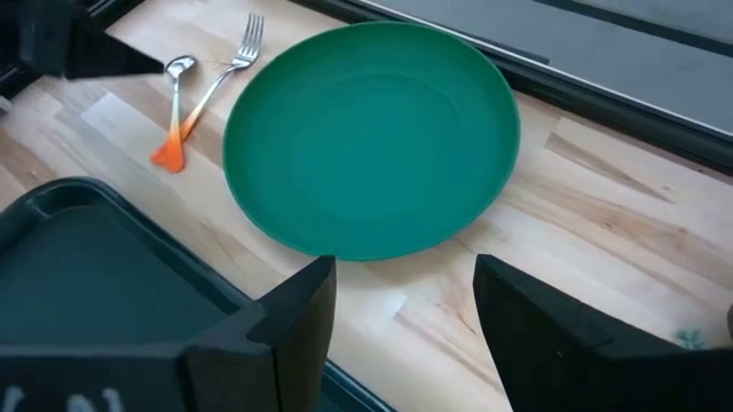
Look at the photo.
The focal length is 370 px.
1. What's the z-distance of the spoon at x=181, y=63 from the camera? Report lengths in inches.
The spoon at x=181, y=63 appears at a camera distance of 18.1 in.
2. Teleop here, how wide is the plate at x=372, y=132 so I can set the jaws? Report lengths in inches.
In reality, the plate at x=372, y=132 is 10.0 in wide.
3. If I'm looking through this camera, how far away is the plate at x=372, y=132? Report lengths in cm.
The plate at x=372, y=132 lies at roughly 35.9 cm from the camera.
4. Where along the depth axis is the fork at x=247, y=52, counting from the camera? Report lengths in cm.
The fork at x=247, y=52 has a depth from the camera of 45.6 cm.
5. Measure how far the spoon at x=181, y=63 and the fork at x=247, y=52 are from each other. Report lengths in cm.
Straight-line distance, the spoon at x=181, y=63 to the fork at x=247, y=52: 8.5 cm.
